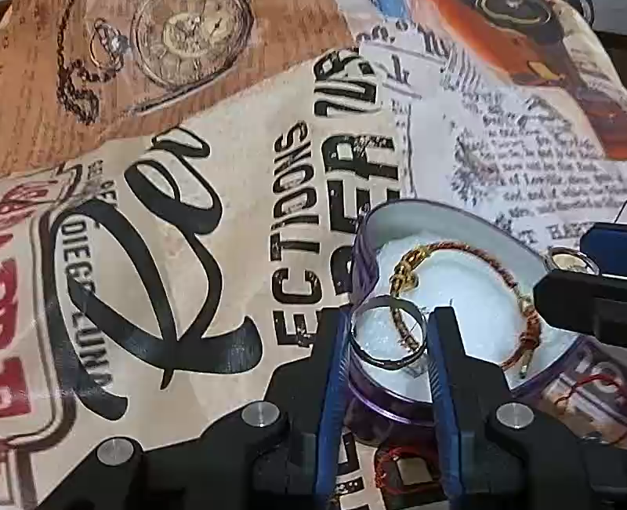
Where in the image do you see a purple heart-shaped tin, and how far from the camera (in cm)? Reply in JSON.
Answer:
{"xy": [389, 406], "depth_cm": 14.3}

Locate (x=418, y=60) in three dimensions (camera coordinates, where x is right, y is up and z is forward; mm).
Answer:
(83, 159, 364)

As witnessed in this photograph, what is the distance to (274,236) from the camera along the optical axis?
21.8 centimetres

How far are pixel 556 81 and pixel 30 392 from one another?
573mm

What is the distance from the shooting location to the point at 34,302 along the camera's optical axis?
190 mm

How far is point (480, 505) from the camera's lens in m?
0.068

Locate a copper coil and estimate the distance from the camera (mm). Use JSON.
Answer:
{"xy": [400, 467], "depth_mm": 153}

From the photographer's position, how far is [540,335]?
0.166 metres

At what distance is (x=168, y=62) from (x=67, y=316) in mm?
325

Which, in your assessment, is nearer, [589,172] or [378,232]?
[378,232]

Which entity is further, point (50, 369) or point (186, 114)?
point (186, 114)

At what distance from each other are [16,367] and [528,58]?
594 mm

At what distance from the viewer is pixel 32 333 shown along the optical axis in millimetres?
184

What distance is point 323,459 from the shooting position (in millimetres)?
78

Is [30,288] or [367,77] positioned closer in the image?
[30,288]

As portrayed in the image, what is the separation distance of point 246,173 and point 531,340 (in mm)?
177

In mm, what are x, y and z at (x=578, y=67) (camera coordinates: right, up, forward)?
(329, 233, 505)

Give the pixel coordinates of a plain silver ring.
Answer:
[389, 340]

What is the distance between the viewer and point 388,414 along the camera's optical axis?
0.470 feet

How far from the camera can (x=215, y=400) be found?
17.9 centimetres
